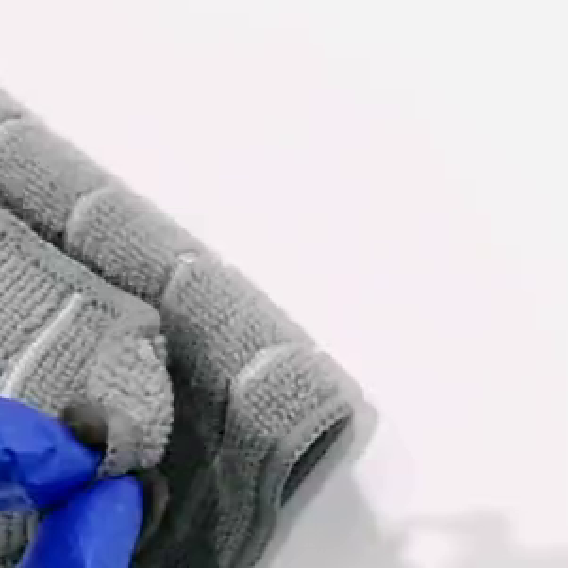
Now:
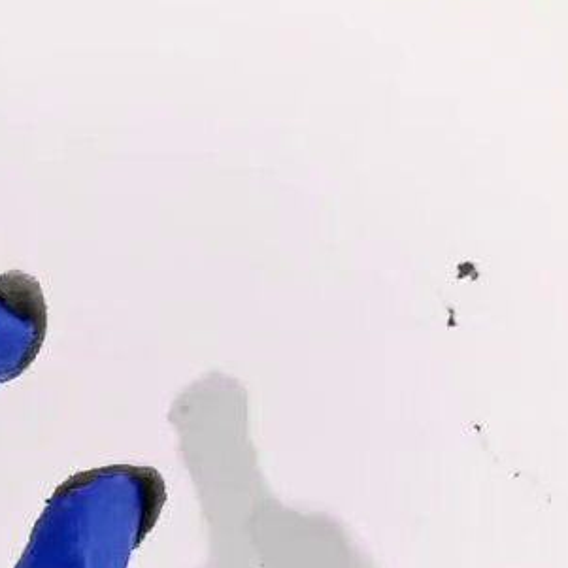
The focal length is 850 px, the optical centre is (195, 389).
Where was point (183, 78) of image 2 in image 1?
[263, 104]
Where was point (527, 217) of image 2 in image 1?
out of view
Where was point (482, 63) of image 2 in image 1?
out of view
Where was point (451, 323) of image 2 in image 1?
out of view
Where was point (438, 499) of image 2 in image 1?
out of view
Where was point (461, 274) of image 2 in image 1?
out of view
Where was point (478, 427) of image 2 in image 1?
out of view
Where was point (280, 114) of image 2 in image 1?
[388, 136]
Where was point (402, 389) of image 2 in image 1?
out of view
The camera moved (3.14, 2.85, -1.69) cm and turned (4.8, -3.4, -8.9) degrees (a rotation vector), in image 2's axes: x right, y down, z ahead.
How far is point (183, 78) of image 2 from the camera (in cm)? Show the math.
Same point in image 1: (263, 104)
Lens distortion: small
Corrected for the turn = (263, 104) rotated by (-4.8, 3.4, 8.9) degrees = (349, 197)
Shift in x = 349 − 183 = 166 px
Pixels from centre = 349 − 195 = 154 px
Depth = (focal length × move right − pixels from centre × move ahead) / shift = (850 × 3.14 − 154 × (-1.69)) / 166 = (2669 − (-260.26)) / 166 = 2929.26 / 166 = 17.6 cm
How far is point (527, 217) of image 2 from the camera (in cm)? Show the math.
Same point in image 1: out of view, so can't triangulate
Depth by eye ≈ 14.3 cm
